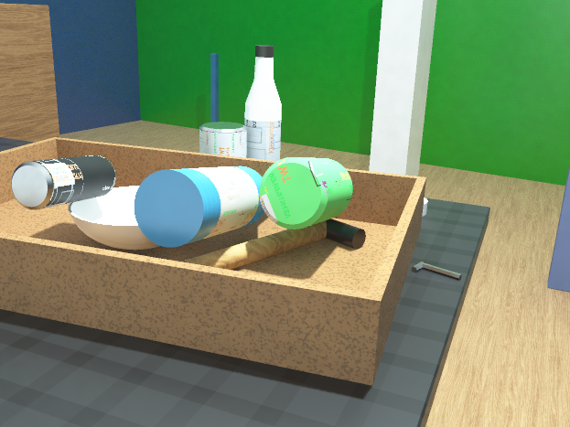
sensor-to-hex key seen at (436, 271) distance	694 millimeters.
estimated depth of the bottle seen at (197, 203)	572 millimeters.
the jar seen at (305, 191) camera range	643 millimeters.
